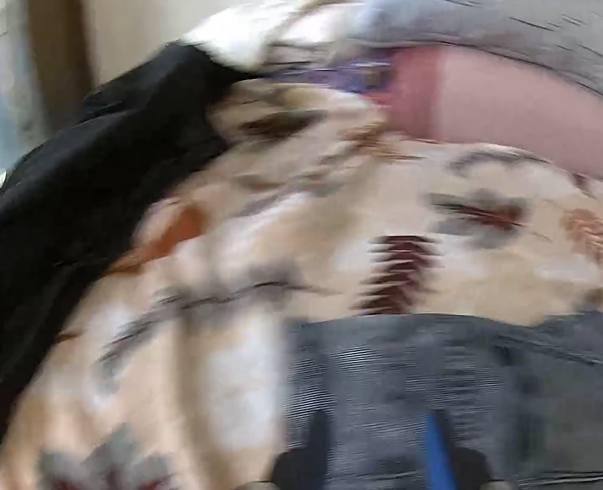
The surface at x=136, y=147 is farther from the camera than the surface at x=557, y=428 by 22.7 centimetres.
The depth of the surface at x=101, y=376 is 26.3 centimetres.
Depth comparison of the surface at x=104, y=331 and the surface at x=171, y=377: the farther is the surface at x=104, y=331.
